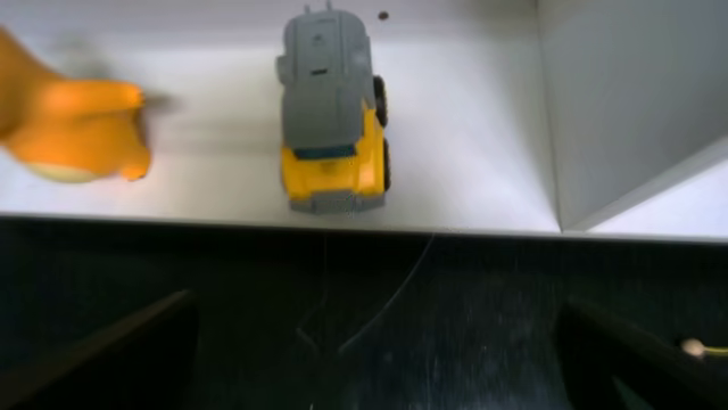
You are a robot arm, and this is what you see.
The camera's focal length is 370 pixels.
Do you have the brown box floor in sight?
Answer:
no
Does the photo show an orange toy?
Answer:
yes
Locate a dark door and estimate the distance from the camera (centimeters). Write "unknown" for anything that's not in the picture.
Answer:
unknown
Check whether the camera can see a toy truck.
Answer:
yes
